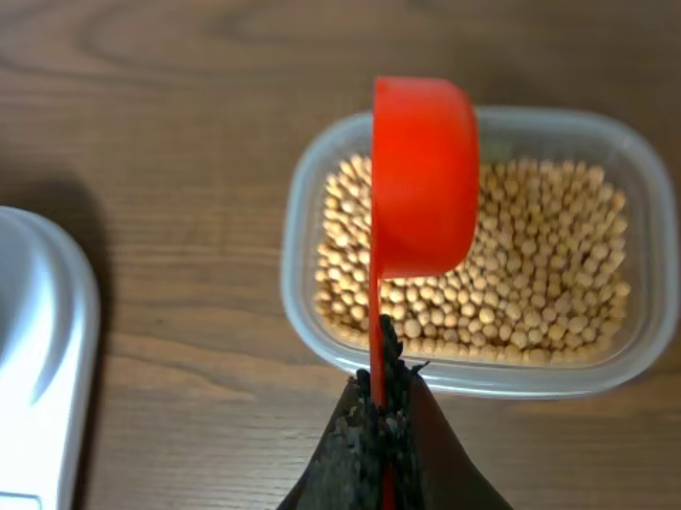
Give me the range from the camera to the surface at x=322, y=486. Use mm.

63 millimetres

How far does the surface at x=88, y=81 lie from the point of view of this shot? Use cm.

33.5 centimetres

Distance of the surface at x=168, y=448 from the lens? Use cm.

27.1 centimetres

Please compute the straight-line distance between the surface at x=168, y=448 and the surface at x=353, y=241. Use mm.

167 millimetres

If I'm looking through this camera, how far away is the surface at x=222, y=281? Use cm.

28.4 centimetres

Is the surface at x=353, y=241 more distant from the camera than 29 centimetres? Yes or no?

No

